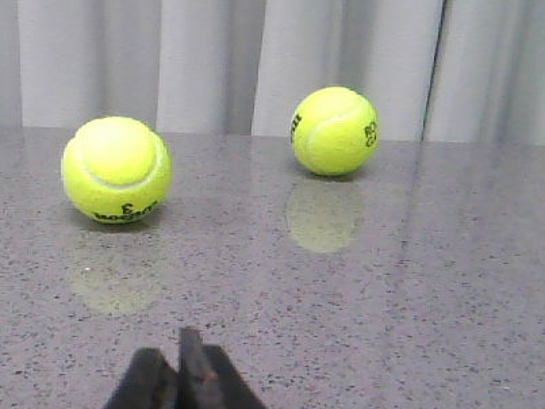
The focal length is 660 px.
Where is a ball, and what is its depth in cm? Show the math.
Pixel: (116, 169)
Edge pixels: (61, 170), (171, 170)
Apparent size = 171 - 61 = 110 px
Physical size ≈ 6.4 cm
Depth = focal length × physical size / apparent size = 660 × 6.4 / 110 = 38.4 cm
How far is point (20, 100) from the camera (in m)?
0.63
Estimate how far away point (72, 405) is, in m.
0.24
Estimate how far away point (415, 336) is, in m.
0.30
